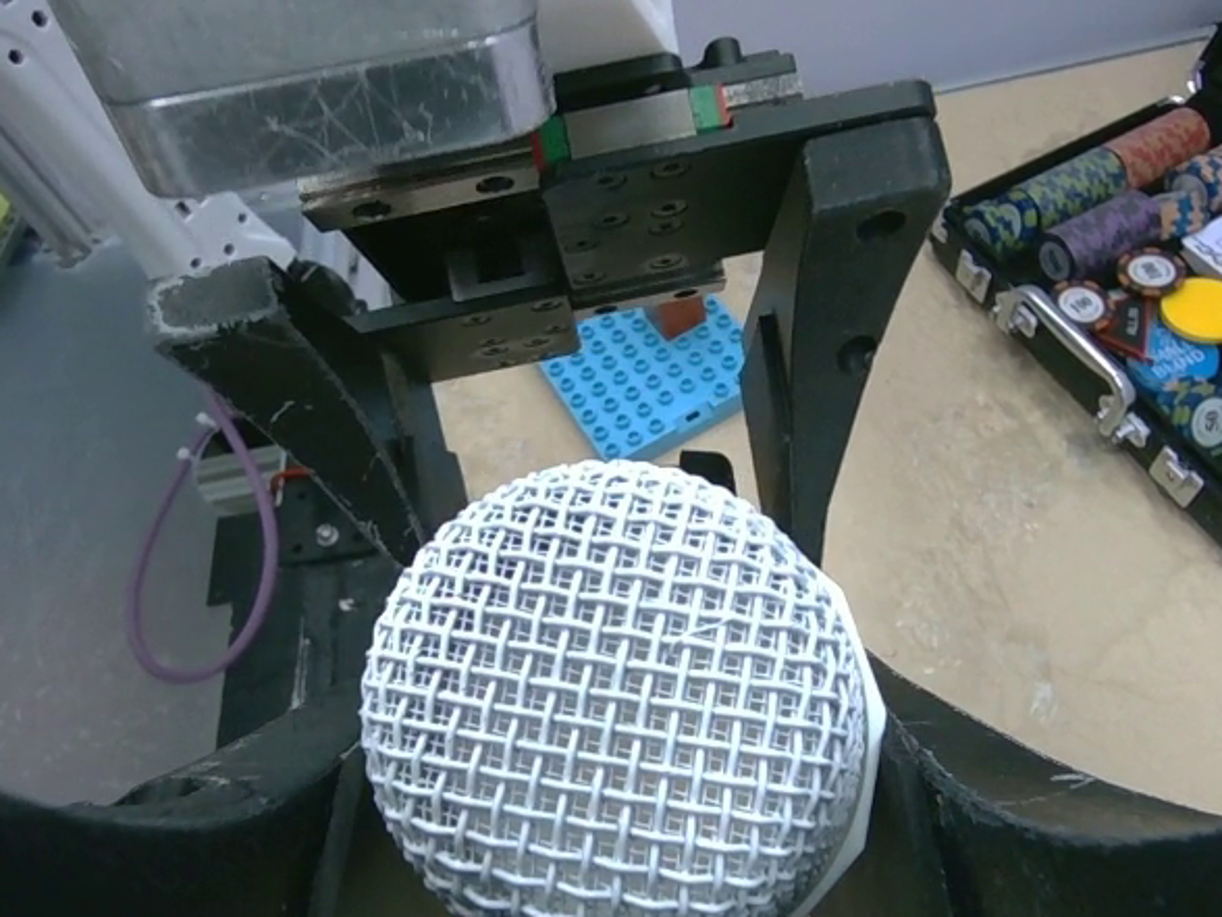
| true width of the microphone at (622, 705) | 5 cm |
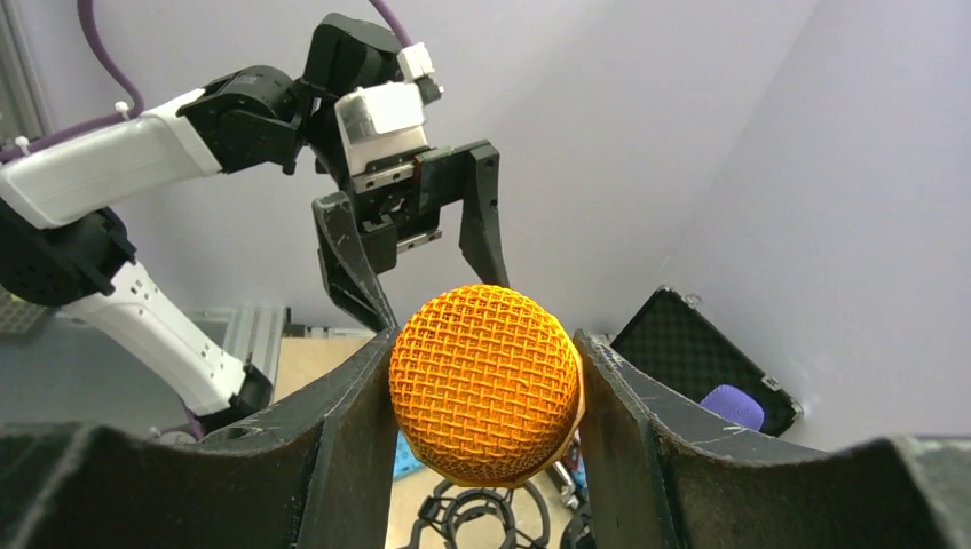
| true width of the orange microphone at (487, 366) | 4 cm |
